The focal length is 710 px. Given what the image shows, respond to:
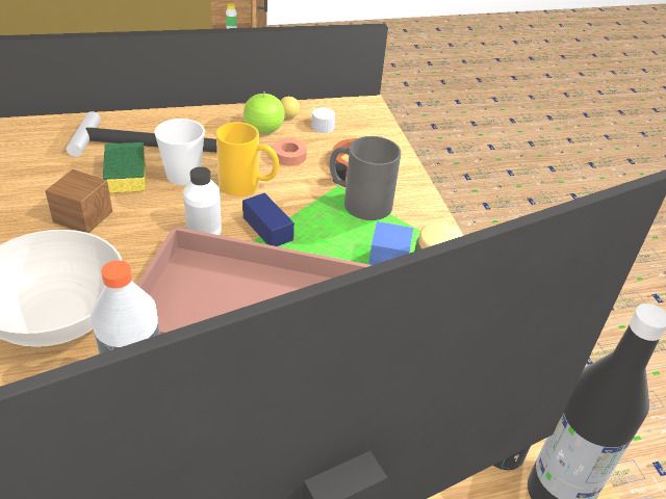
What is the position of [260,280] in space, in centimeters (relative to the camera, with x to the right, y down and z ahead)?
(-10.7, 4.5, 104.6)

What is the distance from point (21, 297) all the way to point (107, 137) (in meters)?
0.40

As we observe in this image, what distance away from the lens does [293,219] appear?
1162 millimetres

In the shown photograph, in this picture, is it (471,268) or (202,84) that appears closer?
(471,268)

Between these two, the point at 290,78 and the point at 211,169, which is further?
the point at 290,78

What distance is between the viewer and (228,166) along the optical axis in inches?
45.86

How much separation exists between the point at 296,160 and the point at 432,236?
0.39 meters

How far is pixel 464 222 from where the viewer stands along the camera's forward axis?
8.562 ft

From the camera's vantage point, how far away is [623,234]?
512 millimetres

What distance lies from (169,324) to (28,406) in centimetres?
64.6

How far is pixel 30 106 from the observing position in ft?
4.49

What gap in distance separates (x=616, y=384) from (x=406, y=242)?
0.44 metres

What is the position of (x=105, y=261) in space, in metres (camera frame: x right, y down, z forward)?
(-0.318, 0.017, 0.999)

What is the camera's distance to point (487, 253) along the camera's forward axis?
43.8 centimetres

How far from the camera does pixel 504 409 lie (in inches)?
23.80

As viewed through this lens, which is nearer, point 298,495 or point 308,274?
point 298,495

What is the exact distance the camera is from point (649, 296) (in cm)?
237.4
